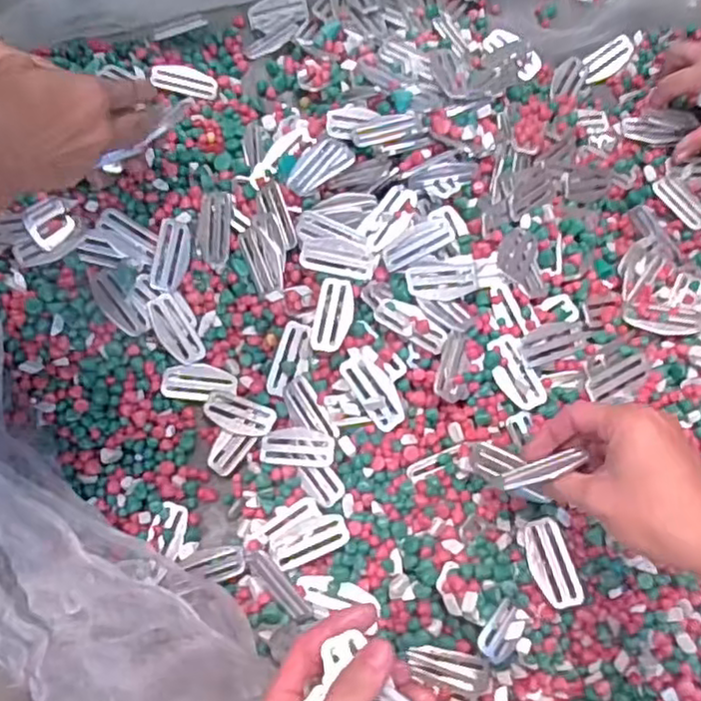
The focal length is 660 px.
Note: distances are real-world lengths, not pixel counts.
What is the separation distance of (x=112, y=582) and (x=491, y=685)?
0.27 m

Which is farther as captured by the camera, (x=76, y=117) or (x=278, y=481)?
(x=278, y=481)

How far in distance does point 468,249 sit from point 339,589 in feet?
0.94

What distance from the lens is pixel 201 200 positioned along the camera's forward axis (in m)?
0.56

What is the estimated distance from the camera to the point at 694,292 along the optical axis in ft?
1.79

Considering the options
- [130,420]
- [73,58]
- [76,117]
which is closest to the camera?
[76,117]

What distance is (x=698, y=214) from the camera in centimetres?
61.5

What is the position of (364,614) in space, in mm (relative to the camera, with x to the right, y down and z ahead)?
(8, 140, 351)

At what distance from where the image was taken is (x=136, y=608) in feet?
1.34

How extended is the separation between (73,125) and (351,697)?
34.3 cm

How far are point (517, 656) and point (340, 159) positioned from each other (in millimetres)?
410

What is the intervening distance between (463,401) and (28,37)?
1.681 ft

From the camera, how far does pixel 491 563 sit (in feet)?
1.49

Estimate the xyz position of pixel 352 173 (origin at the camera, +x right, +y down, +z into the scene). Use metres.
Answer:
(0.002, -0.154, 0.573)

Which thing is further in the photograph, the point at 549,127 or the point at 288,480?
the point at 549,127

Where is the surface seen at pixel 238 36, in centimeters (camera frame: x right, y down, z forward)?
(-11.2, -31.3, 65.8)

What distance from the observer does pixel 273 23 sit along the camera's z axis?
2.174 ft

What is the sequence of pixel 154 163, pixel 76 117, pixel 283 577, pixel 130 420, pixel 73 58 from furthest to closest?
pixel 73 58 > pixel 154 163 > pixel 130 420 > pixel 283 577 > pixel 76 117

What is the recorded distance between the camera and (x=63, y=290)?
527 mm

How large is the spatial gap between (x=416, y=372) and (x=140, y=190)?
0.922 feet

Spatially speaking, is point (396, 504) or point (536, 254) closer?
point (396, 504)

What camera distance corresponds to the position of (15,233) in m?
0.54

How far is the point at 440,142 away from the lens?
1.848 feet
